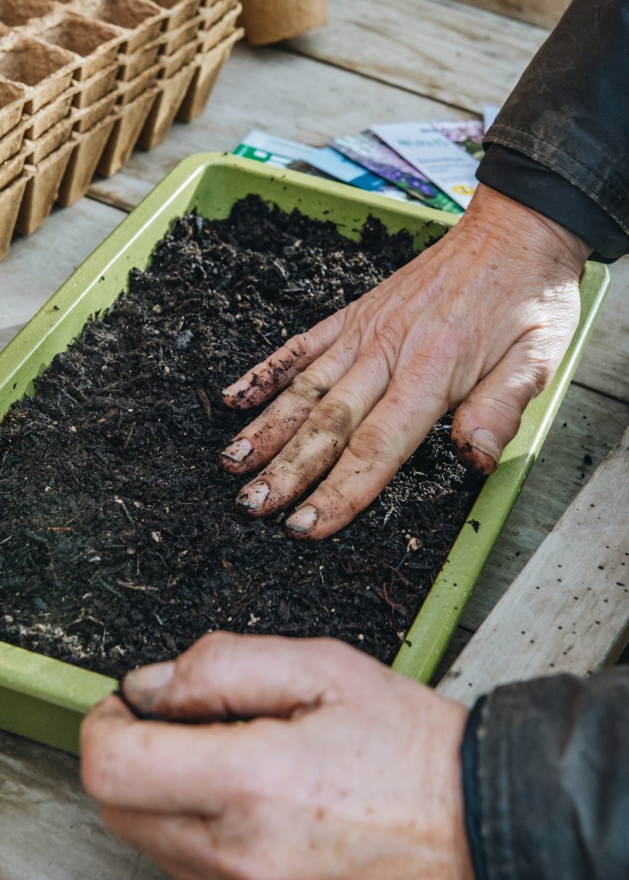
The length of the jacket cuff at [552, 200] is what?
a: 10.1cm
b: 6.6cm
a

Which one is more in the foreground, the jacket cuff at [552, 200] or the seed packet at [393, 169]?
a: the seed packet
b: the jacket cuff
b

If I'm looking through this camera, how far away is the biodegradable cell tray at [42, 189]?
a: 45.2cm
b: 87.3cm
b

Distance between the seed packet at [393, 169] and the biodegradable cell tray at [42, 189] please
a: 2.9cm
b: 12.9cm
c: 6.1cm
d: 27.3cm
d

